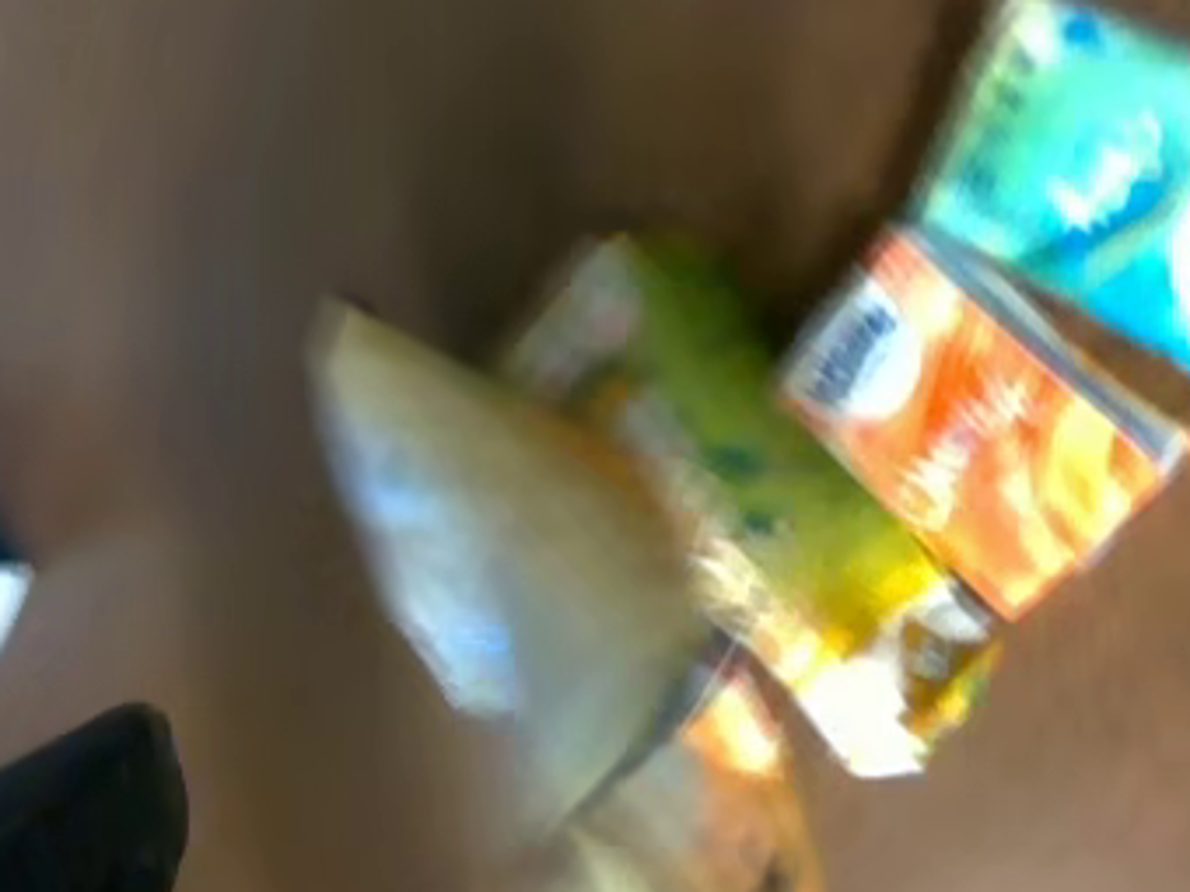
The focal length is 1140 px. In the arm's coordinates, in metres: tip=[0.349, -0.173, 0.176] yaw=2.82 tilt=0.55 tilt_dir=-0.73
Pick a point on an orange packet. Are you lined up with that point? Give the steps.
Orange packet: at (985, 428)
Going straight down, the gripper lands at: (1117, 382)
Error right in the image ~ -0.025 m
Error up in the image ~ -0.011 m
Image right, in the arm's axes = (cos(yaw), sin(yaw)) = (cos(2.82), sin(2.82)) = (-0.949, 0.316)
Image up, in the arm's axes = (-sin(yaw), cos(yaw)) = (-0.316, -0.949)
Move = error right * image right + error up * image up = -0.025 * (-0.949, 0.316) + (-0.011) * (-0.316, -0.949) = (0.027, 0.003) m
Goal = tip + move = (0.349, -0.173) + (0.027, 0.003) = (0.376, -0.170) m
Length of the move = sqrt(0.027**2 + 0.003**2) = 0.027 m
Lined up (within 0.02 m)? 0.027 >= 0.02, so no
